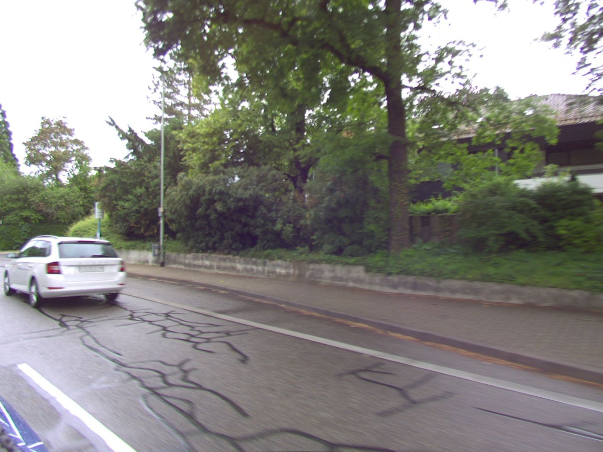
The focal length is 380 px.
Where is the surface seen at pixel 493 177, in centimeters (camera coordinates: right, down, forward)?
(859, -210, 1677)

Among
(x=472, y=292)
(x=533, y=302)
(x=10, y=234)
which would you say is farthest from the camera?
(x=10, y=234)

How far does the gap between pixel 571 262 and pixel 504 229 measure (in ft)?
4.78

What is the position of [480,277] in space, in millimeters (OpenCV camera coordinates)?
(3894, 1091, 8157)

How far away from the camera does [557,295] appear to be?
23.7 feet

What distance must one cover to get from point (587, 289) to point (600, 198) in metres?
3.19

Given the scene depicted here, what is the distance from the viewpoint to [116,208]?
58.1ft

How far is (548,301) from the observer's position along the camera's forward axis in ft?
24.1

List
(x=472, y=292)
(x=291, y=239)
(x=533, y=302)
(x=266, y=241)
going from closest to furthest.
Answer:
(x=533, y=302) → (x=472, y=292) → (x=291, y=239) → (x=266, y=241)

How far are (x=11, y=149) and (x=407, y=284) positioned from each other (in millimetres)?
55801

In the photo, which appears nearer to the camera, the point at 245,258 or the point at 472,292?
the point at 472,292

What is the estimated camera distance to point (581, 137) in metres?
17.9

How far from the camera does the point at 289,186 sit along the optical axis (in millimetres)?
11997

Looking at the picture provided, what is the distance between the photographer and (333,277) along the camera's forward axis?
418 inches

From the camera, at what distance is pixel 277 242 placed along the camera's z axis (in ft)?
44.4

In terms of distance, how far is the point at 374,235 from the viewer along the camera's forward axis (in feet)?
37.0

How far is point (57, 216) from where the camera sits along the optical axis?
33.8 metres

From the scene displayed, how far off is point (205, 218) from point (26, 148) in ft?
103

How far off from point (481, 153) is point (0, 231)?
125 ft

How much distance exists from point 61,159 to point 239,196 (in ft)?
101

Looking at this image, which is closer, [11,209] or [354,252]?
[354,252]

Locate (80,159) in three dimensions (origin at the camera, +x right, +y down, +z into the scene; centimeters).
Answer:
(-2210, -642, 3769)

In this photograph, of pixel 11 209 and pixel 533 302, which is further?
pixel 11 209
